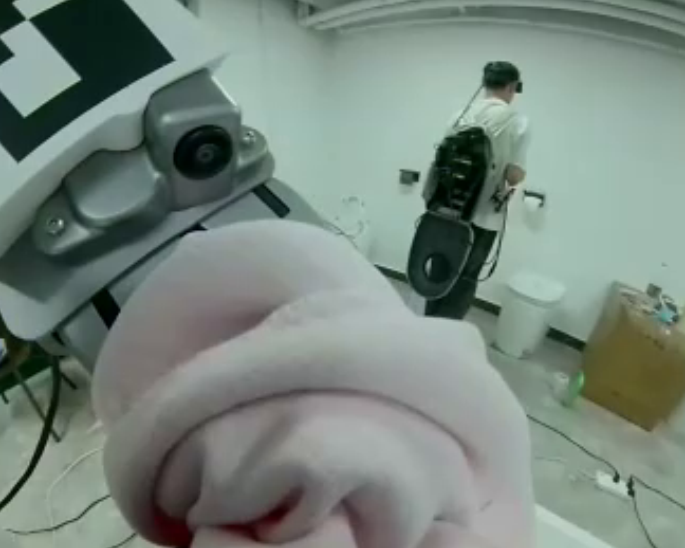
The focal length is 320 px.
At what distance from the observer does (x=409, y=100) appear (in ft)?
9.736

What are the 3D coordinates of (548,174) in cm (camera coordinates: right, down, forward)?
(159.7, -85.3, 239.0)

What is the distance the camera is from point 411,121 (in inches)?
118.23

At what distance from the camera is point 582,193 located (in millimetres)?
2252

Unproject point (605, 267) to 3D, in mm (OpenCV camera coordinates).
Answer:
(2049, -174, 2211)

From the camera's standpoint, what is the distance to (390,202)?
330.5cm

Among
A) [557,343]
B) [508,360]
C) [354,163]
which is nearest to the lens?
[508,360]

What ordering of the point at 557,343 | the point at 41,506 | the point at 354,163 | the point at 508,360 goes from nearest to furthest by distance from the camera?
the point at 41,506 < the point at 508,360 < the point at 557,343 < the point at 354,163

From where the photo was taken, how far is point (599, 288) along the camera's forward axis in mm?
2251

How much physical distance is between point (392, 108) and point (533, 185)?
4.763 feet

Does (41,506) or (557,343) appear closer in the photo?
(41,506)

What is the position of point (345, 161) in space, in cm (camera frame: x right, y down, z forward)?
(4.1, -120.3, 351.4)

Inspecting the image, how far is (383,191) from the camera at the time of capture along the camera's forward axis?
3.324 metres

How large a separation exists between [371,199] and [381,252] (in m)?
0.558

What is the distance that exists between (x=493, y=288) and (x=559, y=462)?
71.22 inches

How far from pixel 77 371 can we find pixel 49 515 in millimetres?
956

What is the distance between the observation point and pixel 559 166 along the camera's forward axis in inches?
91.64

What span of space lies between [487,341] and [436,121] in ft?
6.384

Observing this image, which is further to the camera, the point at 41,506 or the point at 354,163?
the point at 354,163

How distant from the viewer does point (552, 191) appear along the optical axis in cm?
238.9

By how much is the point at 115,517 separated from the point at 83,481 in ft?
0.803

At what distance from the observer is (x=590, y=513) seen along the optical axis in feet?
2.974

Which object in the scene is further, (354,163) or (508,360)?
(354,163)
